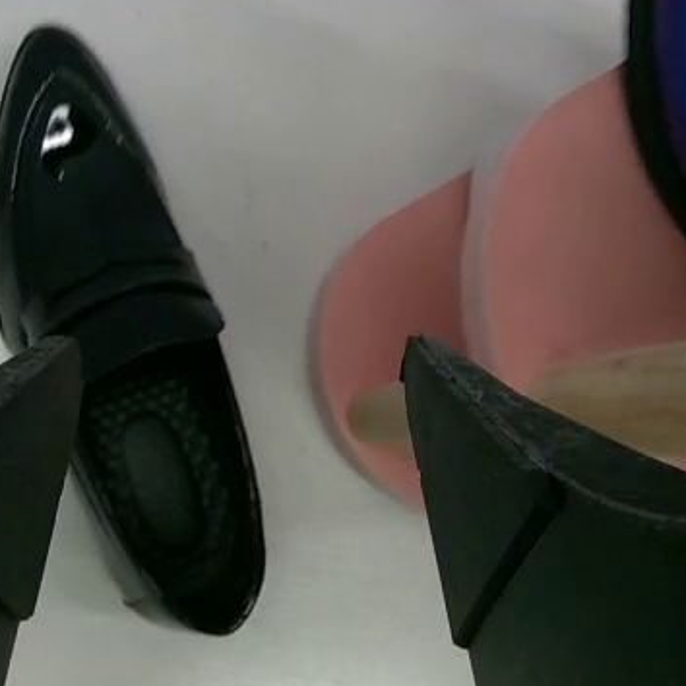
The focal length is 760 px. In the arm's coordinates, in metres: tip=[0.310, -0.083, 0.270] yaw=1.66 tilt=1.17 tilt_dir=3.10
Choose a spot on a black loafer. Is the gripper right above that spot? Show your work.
Black loafer: at (86, 260)
Where the gripper would land: (127, 418)
Gap right in the image ≈ -0.023 m
Gap up in the image ≈ 0.067 m
Image right, in the arm's axes = (cos(yaw), sin(yaw)) = (cos(1.66), sin(1.66)) = (-0.089, 0.996)
Image up, in the arm's axes = (-sin(yaw), cos(yaw)) = (-0.996, -0.089)
Move = gap right * image right + gap up * image up = -0.023 * (-0.089, 0.996) + 0.067 * (-0.996, -0.089) = (-0.065, -0.029) m
Goal = tip + move = (0.310, -0.083) + (-0.065, -0.029) = (0.245, -0.112) m
Distance to move = sqrt((-0.065)^2 + (-0.029)^2) = 0.071 m
Lined up (within 0.02 m)? 0.071 >= 0.02, so no
